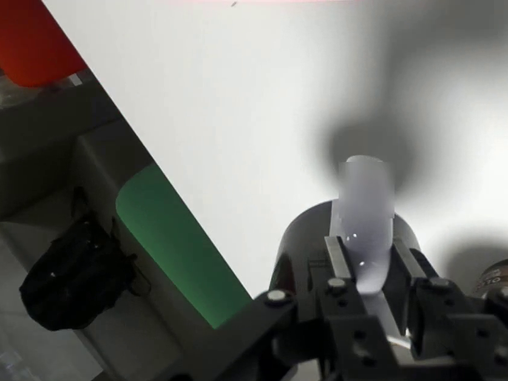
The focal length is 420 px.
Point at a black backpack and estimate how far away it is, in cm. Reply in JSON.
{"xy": [81, 276], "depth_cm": 168.5}
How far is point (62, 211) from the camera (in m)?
1.845
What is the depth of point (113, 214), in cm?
159.3
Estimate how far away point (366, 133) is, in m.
0.330
